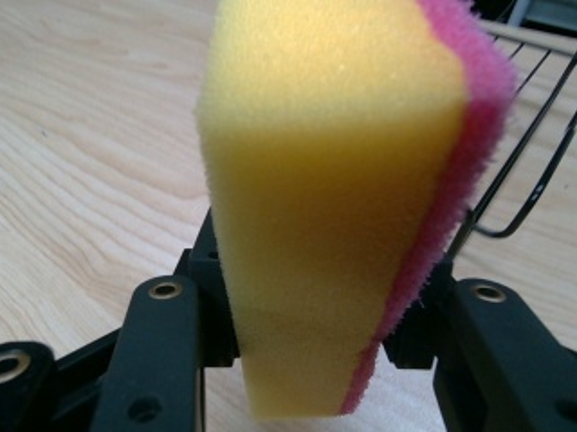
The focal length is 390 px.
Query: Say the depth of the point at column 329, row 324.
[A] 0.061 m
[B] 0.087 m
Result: [A]
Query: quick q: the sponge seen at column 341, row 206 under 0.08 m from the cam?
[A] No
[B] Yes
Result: [B]
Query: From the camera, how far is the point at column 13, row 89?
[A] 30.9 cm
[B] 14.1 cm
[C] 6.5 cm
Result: [A]
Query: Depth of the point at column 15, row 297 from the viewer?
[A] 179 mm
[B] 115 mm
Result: [A]
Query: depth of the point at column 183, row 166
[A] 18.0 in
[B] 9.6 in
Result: [B]
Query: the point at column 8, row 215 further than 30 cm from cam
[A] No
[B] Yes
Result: [A]
